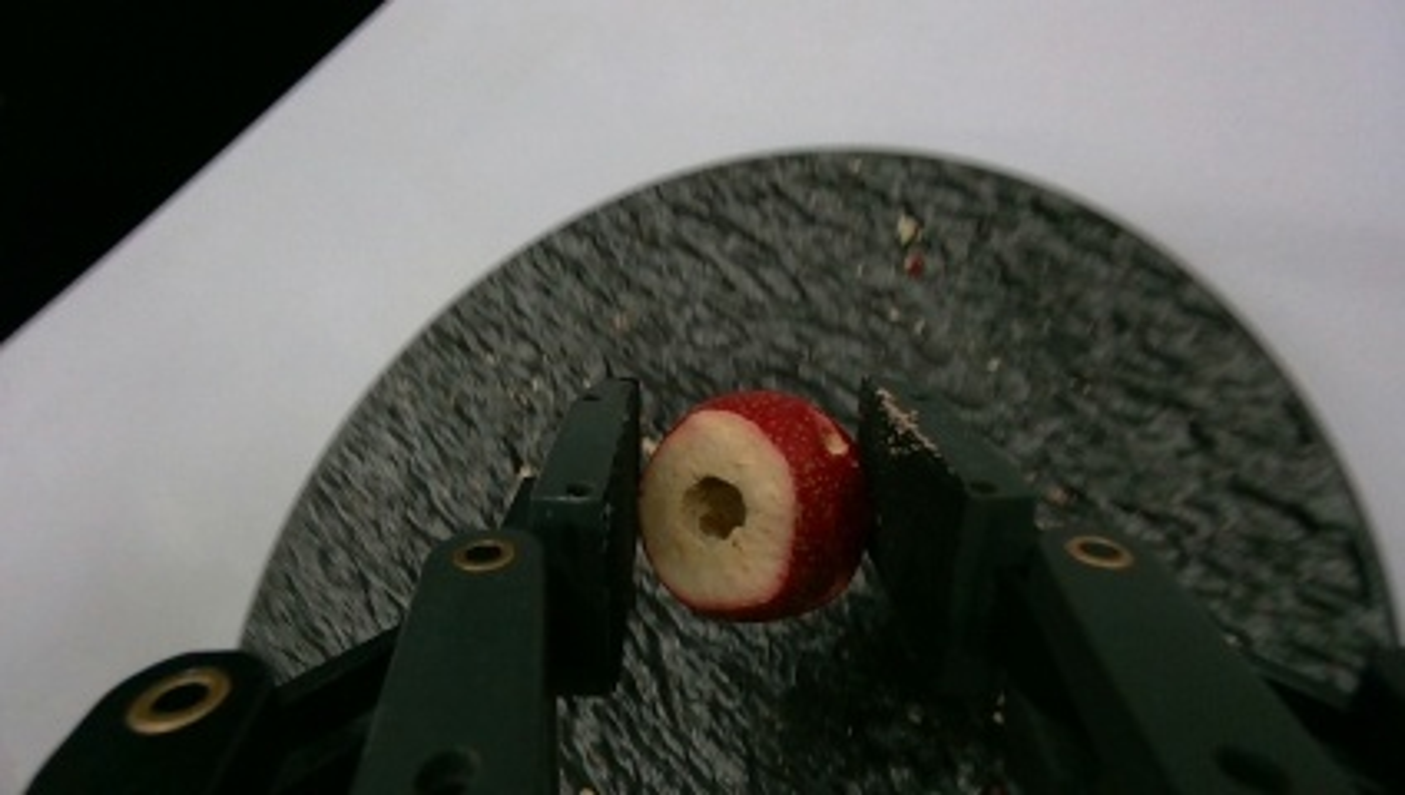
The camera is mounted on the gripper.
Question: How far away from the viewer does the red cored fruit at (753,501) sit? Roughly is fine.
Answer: approximately 3 in

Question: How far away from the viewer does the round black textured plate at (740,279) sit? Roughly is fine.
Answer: approximately 7 in

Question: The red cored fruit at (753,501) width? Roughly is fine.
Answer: approximately 1 in

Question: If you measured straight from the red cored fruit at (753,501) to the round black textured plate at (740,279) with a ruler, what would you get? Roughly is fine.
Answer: approximately 4 in

